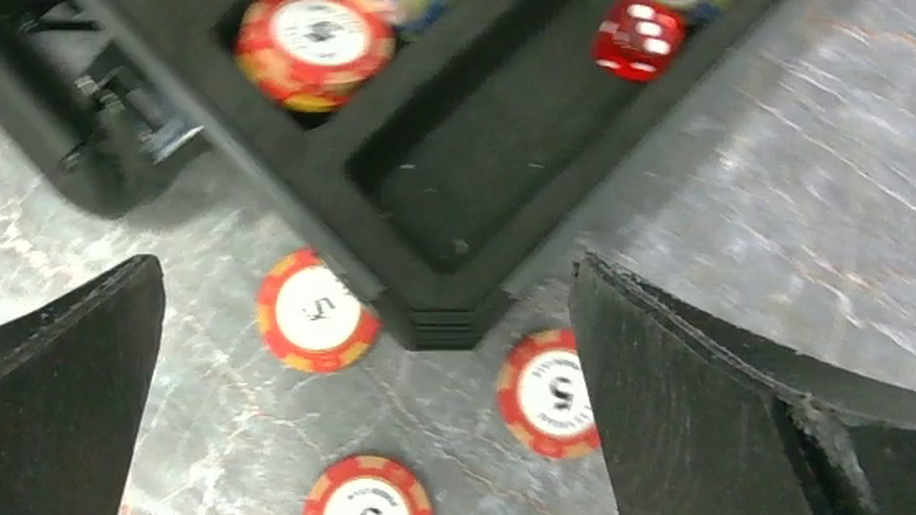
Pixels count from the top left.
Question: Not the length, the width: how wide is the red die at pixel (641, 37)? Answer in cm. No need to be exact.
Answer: Maybe 2 cm.

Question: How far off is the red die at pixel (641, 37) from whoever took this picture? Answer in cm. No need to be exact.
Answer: Depth: 20 cm.

